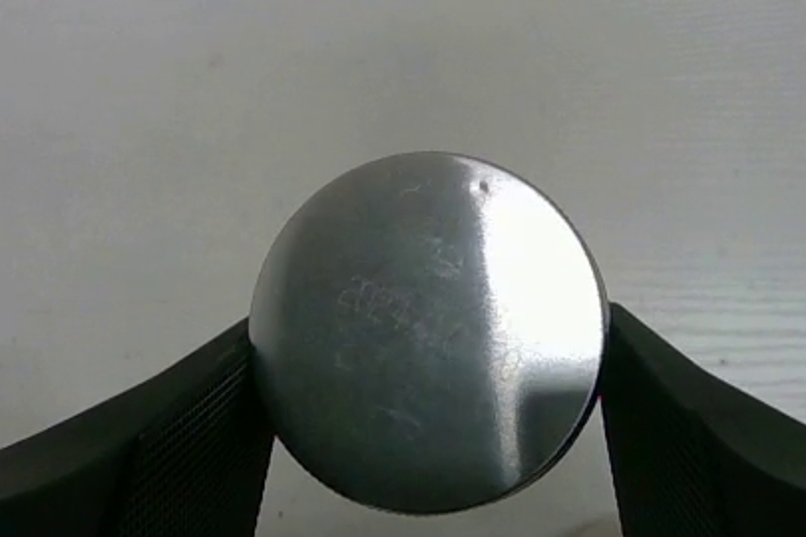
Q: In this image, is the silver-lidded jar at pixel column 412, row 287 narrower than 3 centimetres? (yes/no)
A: no
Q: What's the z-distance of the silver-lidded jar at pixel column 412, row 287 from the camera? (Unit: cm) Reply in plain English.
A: From where the picture was taken, the silver-lidded jar at pixel column 412, row 287 is about 12.5 centimetres away.
